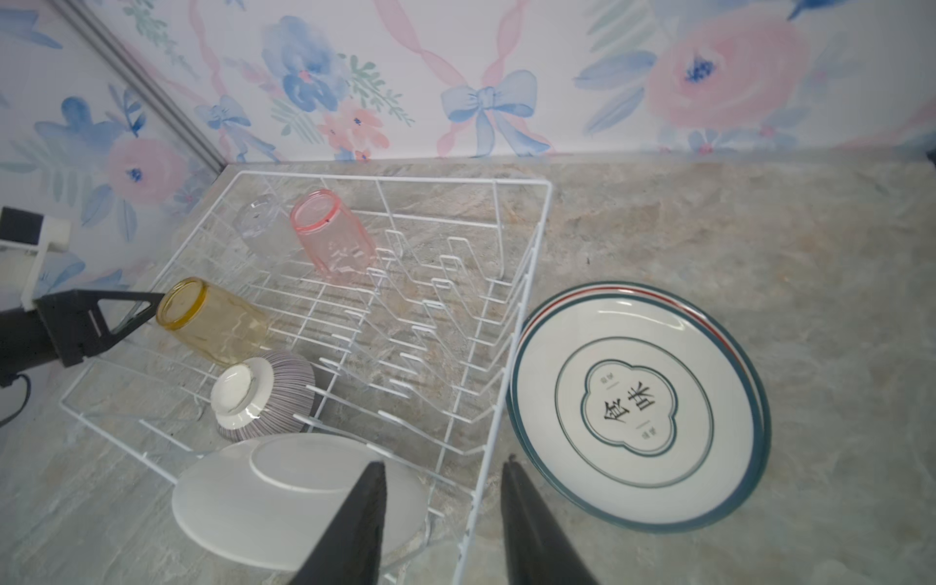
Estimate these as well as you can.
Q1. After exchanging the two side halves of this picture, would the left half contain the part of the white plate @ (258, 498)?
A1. no

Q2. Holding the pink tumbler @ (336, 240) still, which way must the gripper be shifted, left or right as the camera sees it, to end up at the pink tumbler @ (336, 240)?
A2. left

